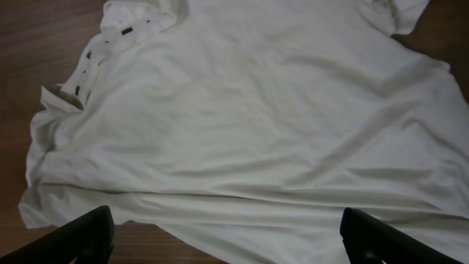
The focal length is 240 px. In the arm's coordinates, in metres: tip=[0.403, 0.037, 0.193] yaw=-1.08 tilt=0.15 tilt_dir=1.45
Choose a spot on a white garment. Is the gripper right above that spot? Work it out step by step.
White garment: pixel (256, 117)
Where the gripper would land: (253, 103)
Offset right in the image ≈ 0.004 m
Offset up in the image ≈ -0.018 m
Image right, in the arm's axes = (cos(yaw), sin(yaw)) = (cos(-1.08), sin(-1.08)) = (0.471, -0.882)
Image up, in the arm's axes = (-sin(yaw), cos(yaw)) = (0.882, 0.471)
Move = offset right * image right + offset up * image up = 0.004 * (0.471, -0.882) + (-0.018) * (0.882, 0.471) = (-0.014, -0.012) m
Goal = tip + move = (0.403, 0.037) + (-0.014, -0.012) = (0.389, 0.025) m
Length of the move = sqrt((-0.014)^2 + (-0.012)^2) = 0.018 m
Lined up (within 0.02 m)? 0.018 < 0.02, so yes
